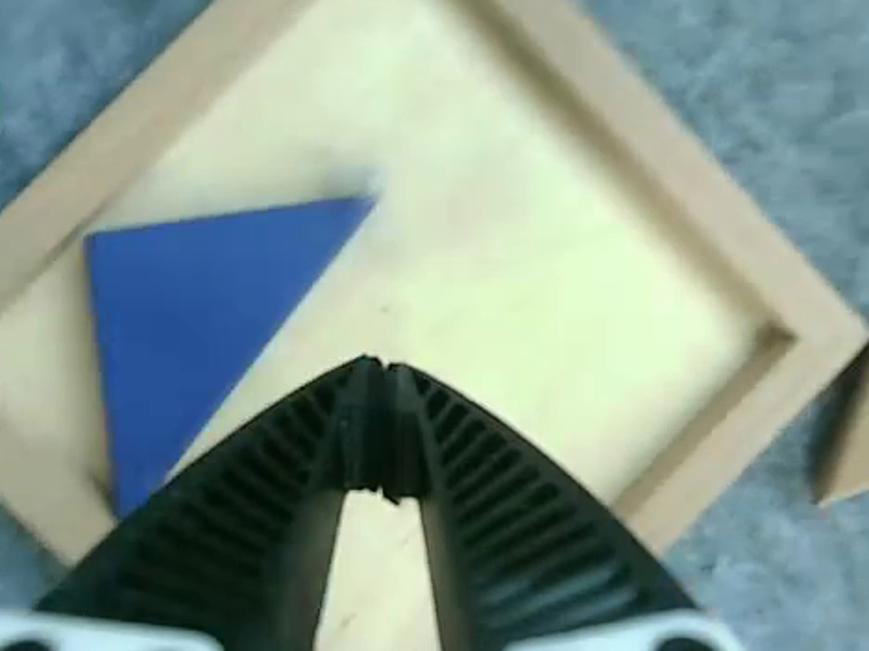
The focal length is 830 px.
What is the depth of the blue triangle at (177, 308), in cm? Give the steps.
True size ≈ 3.4 cm
Edges: (88, 239), (251, 365)
Size in pixels = √((251 - 88)² + (365 - 239)²) = 206 px
Depth = focal length · true size / size in pixels = 830 · 3.4 / 206 = 13.7 cm
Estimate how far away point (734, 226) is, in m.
0.146
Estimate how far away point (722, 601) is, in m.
0.156
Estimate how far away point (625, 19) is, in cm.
15.2
